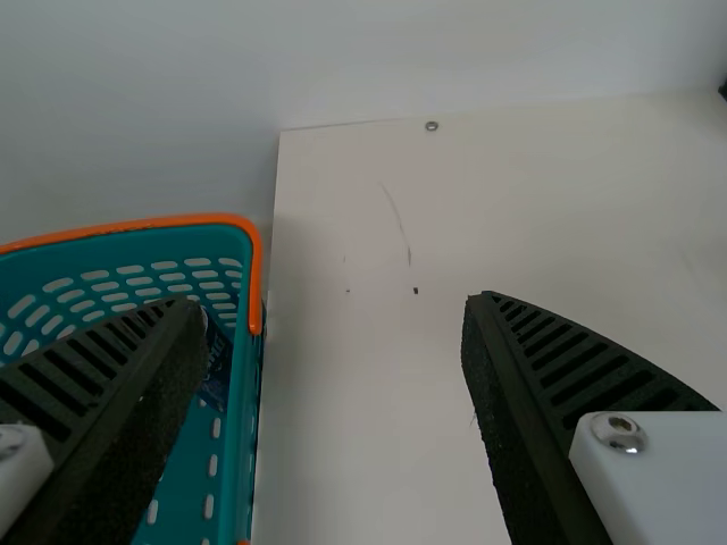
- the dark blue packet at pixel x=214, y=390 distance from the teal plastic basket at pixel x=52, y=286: 0.186 meters
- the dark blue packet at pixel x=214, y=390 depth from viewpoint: 0.411 meters
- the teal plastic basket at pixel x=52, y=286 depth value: 0.421 meters
